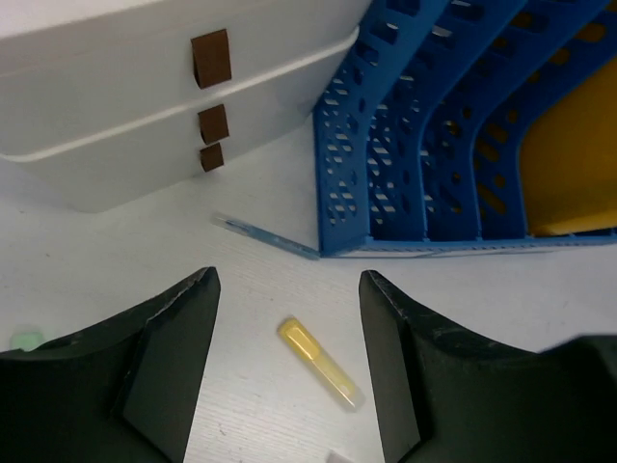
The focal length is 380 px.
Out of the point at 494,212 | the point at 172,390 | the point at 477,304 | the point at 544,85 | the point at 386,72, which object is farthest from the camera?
the point at 477,304

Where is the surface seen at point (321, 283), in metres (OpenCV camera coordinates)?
(0.022, 0.052, 0.415)

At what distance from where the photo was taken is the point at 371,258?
0.43m

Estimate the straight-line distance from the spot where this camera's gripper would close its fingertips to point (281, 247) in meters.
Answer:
0.26

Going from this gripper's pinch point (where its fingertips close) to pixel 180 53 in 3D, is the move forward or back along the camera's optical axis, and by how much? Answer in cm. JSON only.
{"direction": "forward", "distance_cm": 5.4}

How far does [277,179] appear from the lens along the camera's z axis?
42.2 centimetres

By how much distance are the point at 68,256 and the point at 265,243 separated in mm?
191

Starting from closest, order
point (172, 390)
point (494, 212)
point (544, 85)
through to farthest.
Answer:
point (172, 390) → point (544, 85) → point (494, 212)

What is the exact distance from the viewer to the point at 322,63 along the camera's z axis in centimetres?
29.8

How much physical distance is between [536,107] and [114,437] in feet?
1.27

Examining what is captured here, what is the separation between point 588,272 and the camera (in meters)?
0.51

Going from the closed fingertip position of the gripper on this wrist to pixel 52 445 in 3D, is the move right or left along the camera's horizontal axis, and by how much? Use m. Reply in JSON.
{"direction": "left", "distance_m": 0.033}

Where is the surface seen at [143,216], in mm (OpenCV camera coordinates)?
(-160, -19, 382)

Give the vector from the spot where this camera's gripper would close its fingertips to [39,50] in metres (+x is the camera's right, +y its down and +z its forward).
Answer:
(-0.103, -0.093, 0.006)

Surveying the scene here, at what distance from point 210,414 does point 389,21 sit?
1.222 feet

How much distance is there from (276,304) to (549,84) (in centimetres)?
32.1

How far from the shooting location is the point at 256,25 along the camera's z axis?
0.21 metres

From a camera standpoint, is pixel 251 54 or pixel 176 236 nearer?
pixel 251 54

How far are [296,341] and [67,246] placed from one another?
241 millimetres

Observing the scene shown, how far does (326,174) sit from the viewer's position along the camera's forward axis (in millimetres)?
398

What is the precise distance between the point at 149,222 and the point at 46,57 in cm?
23.5

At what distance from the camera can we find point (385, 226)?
0.38 m

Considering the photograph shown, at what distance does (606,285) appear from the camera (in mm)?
509

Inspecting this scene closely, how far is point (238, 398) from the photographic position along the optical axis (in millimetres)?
376

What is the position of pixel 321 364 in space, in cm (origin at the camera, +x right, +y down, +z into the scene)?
(2.1, 13.2, 38.6)

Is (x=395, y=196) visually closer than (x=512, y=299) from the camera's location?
Yes

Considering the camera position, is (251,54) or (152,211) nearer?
(251,54)
